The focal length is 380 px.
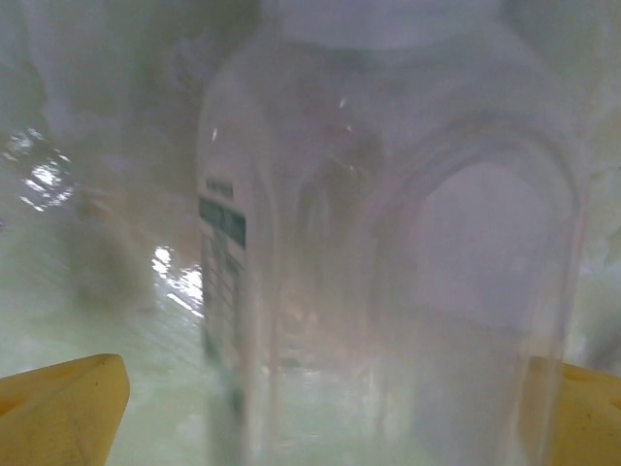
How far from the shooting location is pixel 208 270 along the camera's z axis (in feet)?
0.359

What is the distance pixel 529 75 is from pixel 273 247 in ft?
0.284

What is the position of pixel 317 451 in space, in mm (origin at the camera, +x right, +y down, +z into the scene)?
(3, 82, 142)

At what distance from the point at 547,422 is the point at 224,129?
9.9 cm

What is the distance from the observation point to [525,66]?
10.4 centimetres

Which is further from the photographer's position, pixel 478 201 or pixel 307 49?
pixel 478 201

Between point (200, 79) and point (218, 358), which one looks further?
point (218, 358)

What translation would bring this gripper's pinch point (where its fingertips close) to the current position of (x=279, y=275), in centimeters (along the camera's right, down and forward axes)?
(-1.0, -1.7, 1.9)

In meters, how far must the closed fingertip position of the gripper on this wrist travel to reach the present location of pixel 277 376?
0.038

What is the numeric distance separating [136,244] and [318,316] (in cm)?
5.8

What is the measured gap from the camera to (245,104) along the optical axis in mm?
96

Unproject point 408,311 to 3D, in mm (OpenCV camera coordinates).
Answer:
(33, 26, 126)

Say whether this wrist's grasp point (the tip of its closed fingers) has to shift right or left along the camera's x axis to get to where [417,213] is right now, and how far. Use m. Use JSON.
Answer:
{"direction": "right", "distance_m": 0.031}

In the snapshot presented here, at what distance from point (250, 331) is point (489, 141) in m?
0.091

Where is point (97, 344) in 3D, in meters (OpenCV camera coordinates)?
(-0.063, 0.033, 0.111)

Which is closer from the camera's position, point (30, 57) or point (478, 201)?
point (30, 57)

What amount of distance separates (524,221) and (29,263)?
0.146 meters

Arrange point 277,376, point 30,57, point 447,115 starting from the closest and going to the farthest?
point 30,57 < point 447,115 < point 277,376

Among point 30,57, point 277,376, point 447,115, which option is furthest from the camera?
point 277,376

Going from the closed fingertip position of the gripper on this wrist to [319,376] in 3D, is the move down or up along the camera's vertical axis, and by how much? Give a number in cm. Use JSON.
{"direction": "down", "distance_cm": 1.9}

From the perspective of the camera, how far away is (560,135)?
0.113 meters

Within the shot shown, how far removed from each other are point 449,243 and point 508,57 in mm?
55

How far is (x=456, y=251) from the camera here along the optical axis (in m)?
0.122

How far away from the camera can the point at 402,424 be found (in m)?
0.145

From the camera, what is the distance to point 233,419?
0.425 ft

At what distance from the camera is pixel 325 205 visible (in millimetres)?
109

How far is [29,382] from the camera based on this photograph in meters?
0.075
